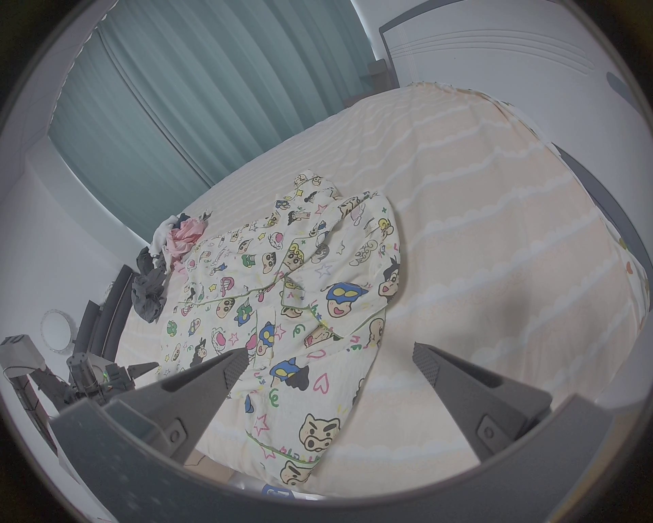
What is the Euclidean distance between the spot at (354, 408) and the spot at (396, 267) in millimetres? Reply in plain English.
Between the spot at (354, 408) and the spot at (396, 267), the distance is 161 mm.
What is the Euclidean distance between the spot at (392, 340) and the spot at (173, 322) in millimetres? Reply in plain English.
Between the spot at (392, 340) and the spot at (173, 322), the distance is 552 mm.
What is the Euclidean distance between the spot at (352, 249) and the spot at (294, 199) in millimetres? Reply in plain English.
Between the spot at (352, 249) and the spot at (294, 199), the distance is 261 mm.
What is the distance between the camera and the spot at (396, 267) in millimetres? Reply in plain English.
The spot at (396, 267) has a depth from the camera of 196 mm.
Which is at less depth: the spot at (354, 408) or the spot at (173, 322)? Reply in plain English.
Weighing the spot at (354, 408) against the spot at (173, 322) for camera distance, the nearer is the spot at (354, 408).
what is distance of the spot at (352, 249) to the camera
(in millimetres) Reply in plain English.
From the lens, the spot at (352, 249) is about 250 mm away.
